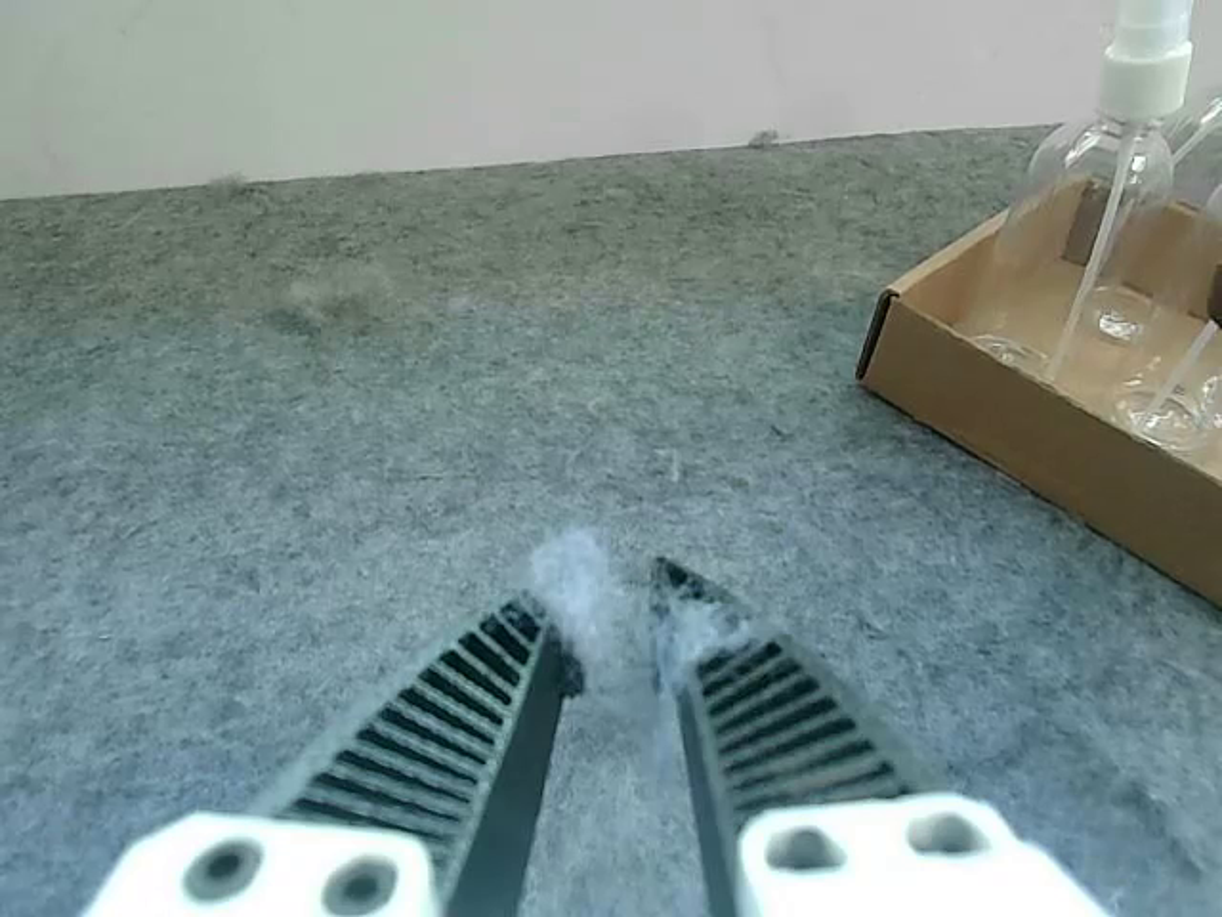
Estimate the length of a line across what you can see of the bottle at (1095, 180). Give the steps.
Real size ≈ 4.3 cm
Endpoints: (1034, 155), (1161, 208)
Apparent size = √((1161 − 1034)² + (208 − 155)²) = 138 px
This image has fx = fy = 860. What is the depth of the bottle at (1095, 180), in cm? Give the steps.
Depth = focal length × real size ÷ apparent size = 860 × 4.3 ÷ 138 = 26.8 cm
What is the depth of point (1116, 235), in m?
0.278
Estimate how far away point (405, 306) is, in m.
0.341
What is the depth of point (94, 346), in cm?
31.3
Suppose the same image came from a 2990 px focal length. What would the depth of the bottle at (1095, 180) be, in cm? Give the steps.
Depth = focal length × real size ÷ apparent size = 2990 × 4.3 ÷ 138 = 93.2 cm
